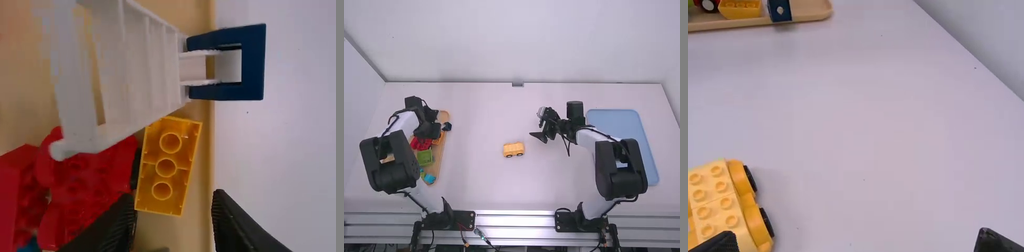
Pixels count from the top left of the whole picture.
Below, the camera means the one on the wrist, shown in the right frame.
> In a straight line, how far is the toy car at [719, 203] from the fingertips?
13.2 centimetres
